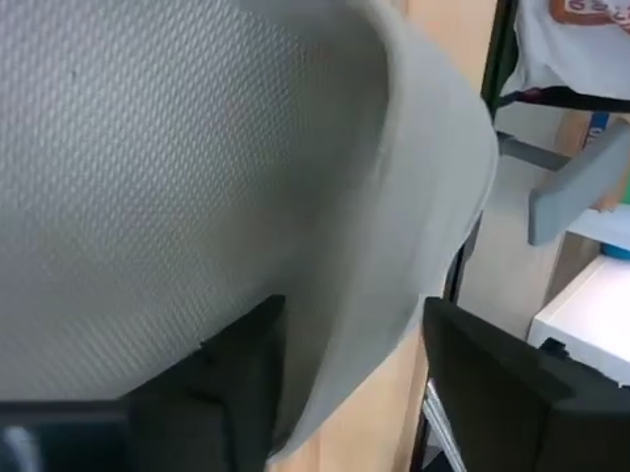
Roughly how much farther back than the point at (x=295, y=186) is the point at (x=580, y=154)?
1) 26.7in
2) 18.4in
2

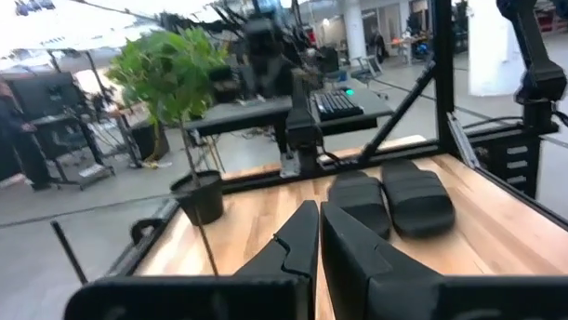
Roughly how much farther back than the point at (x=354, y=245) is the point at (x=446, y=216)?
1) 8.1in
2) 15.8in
2

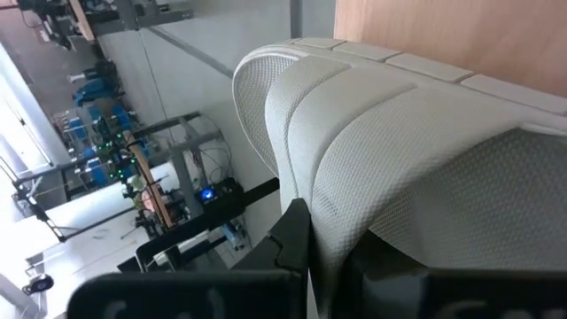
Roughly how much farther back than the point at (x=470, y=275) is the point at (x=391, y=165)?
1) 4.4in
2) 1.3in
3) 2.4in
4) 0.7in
2

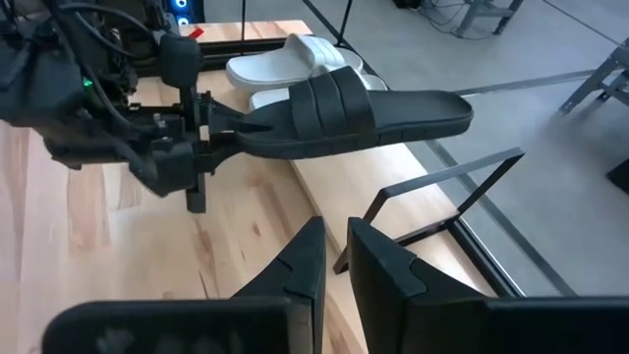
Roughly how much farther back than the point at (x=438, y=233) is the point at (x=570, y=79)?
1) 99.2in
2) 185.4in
1

